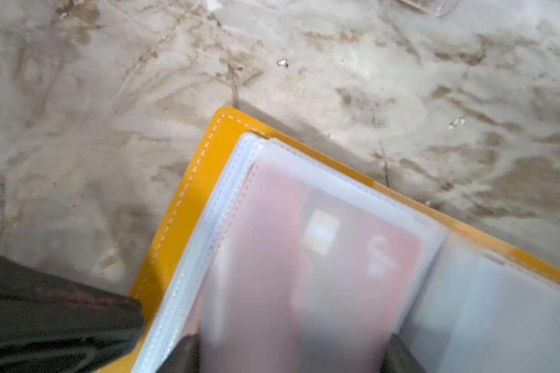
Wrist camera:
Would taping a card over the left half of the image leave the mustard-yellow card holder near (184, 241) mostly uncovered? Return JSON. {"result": "no"}
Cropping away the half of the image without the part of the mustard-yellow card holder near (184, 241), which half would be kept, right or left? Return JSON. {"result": "left"}
